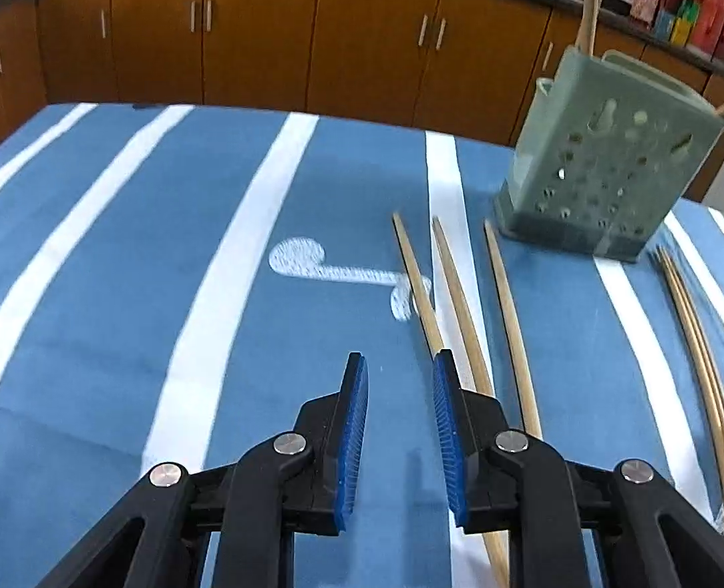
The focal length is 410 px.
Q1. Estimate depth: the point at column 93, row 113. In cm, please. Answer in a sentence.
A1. The camera is 34.3 centimetres from the point at column 93, row 113.

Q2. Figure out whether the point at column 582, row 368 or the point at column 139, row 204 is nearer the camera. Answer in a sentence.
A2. The point at column 582, row 368 is in front.

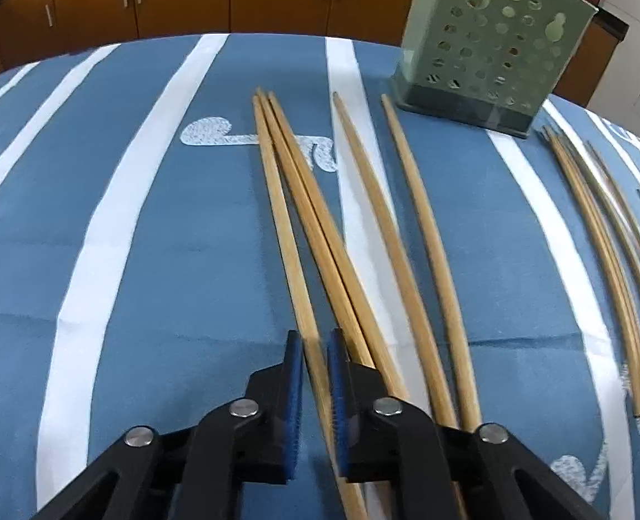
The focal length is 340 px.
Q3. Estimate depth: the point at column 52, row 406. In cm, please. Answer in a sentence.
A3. The camera is 9.8 centimetres from the point at column 52, row 406.

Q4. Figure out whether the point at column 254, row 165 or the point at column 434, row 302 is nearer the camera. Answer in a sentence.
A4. The point at column 434, row 302 is in front.

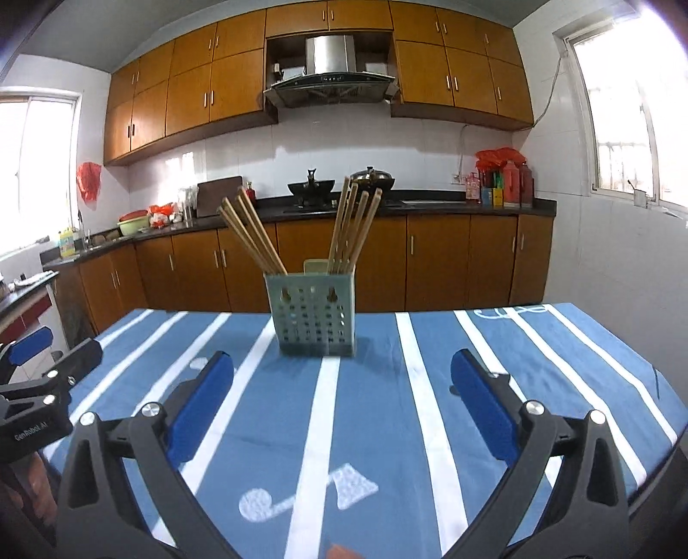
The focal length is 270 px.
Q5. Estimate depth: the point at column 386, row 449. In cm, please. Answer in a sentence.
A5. The camera is 24.2 centimetres from the point at column 386, row 449.

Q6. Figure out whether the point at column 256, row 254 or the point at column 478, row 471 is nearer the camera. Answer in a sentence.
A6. The point at column 478, row 471 is in front.

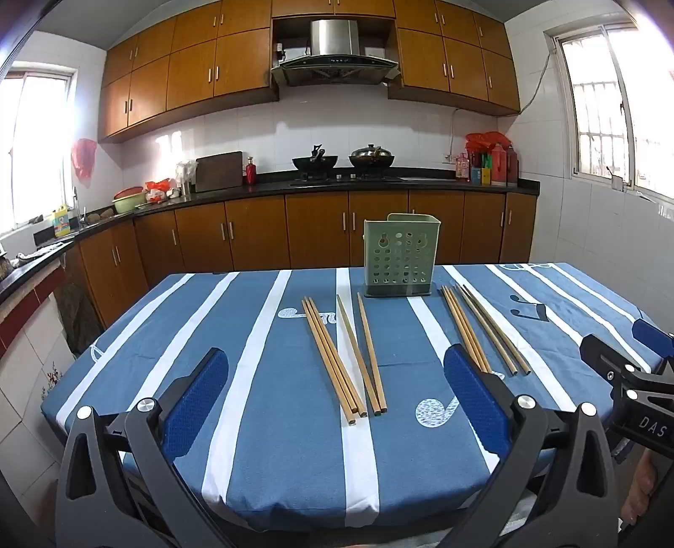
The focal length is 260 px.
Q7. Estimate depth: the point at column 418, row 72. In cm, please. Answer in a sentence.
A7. The camera is 138.1 centimetres from the point at column 418, row 72.

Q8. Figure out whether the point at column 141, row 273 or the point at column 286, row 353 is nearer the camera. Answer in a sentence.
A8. The point at column 286, row 353 is in front.

